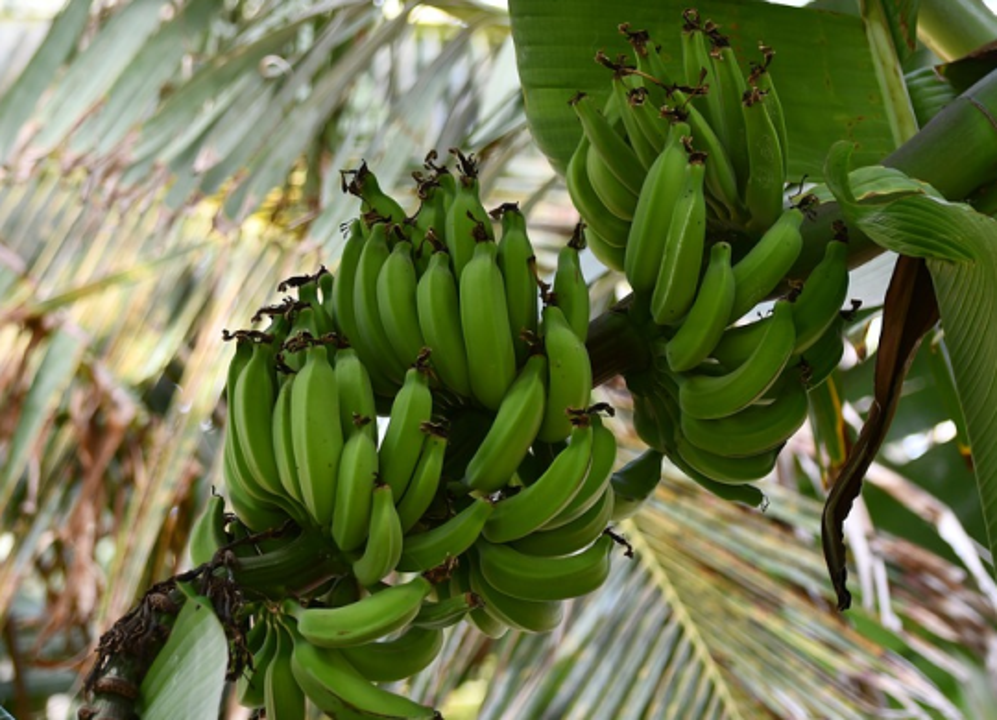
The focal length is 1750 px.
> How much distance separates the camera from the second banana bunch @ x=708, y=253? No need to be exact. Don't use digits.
One hundred forty-one centimetres.
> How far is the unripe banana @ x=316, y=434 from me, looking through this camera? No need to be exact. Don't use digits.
One hundred twenty-six centimetres.
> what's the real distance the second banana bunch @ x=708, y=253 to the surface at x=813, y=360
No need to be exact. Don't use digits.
Twelve centimetres.
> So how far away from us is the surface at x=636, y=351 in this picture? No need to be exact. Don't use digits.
One hundred forty centimetres.
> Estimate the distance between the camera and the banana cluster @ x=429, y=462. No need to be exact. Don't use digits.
One hundred twenty-seven centimetres.
